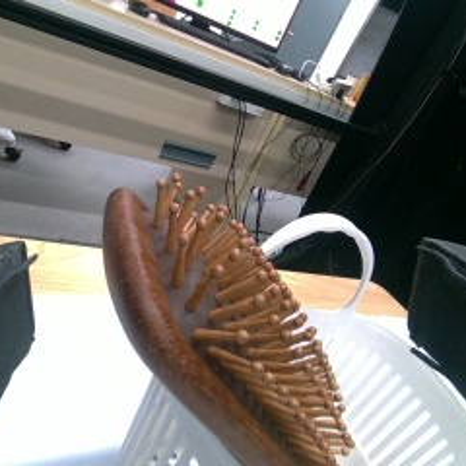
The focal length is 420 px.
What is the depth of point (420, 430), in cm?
22.6
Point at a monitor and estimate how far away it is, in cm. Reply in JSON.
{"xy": [255, 20], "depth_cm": 159.4}
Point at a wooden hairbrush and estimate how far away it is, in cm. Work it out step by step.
Pixel: (226, 344)
Edge pixels: (157, 375), (285, 284)
Size in the image = √((285 - 157)² + (375 - 284)²) = 157 px
True size ≈ 4.0 cm
Depth = focal length × true size / size in the image = 420 × 4.0 / 157 = 10.7 cm
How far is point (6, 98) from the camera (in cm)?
121.4
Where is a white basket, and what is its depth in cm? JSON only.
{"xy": [406, 418], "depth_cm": 23.4}
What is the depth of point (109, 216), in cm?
12.4
